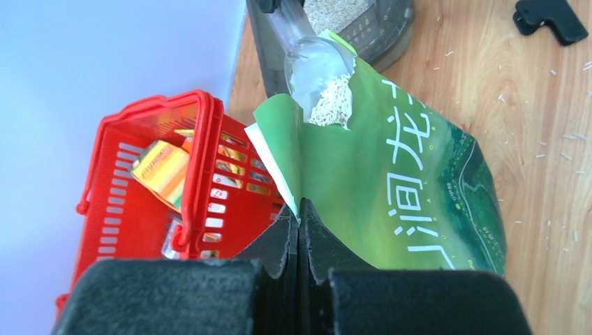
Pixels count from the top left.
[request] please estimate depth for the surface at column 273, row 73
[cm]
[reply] The surface at column 273, row 73 sits about 49 centimeters away.
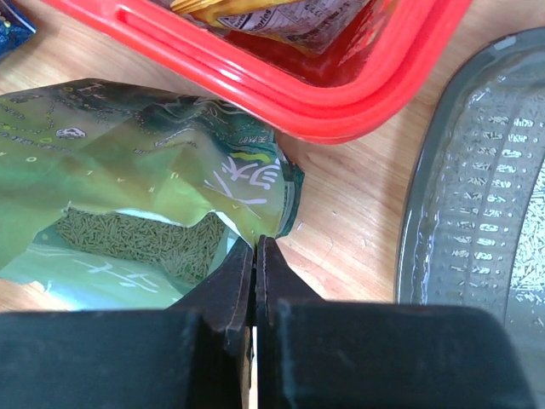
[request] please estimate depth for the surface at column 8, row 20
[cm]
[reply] The surface at column 8, row 20 sits about 32 centimeters away.
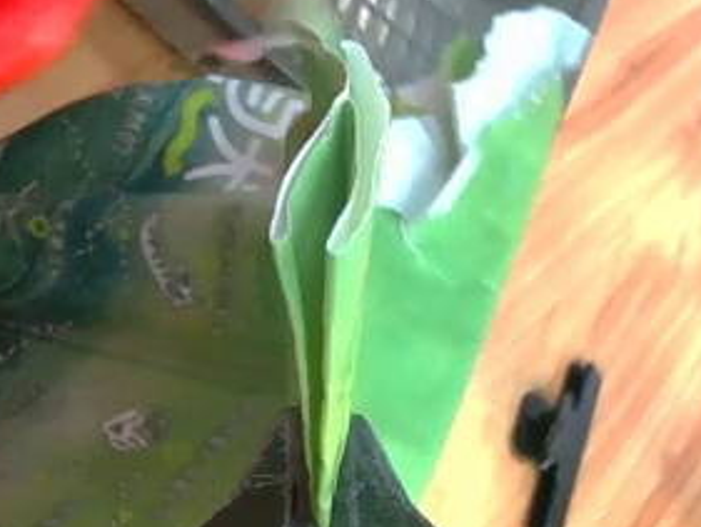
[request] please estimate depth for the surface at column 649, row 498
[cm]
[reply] The surface at column 649, row 498 sits about 57 centimeters away.
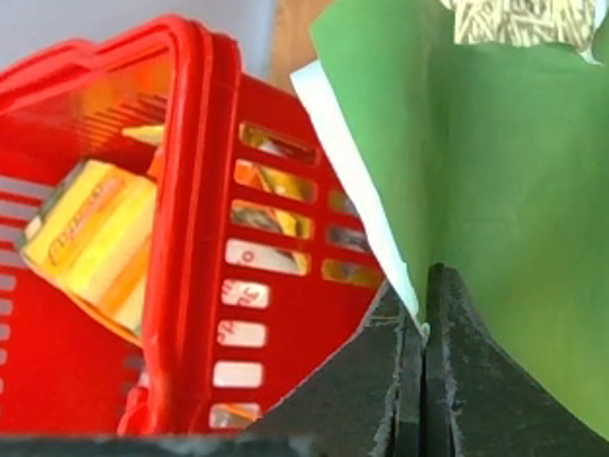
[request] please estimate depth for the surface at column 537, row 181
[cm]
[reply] The surface at column 537, row 181 sits about 15 centimeters away.
